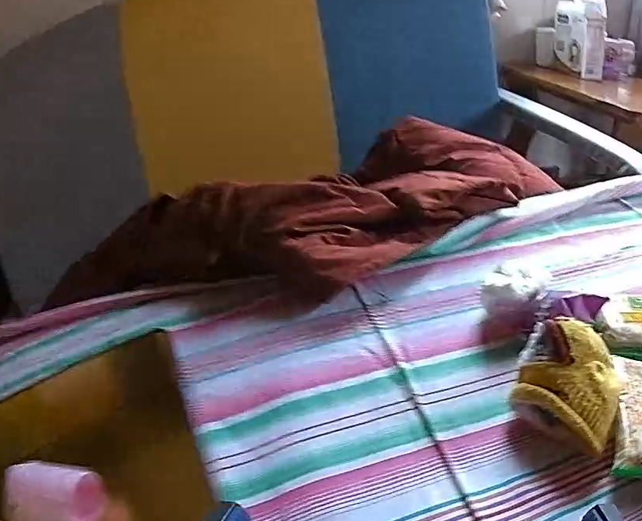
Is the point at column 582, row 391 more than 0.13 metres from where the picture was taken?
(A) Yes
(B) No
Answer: (A) Yes
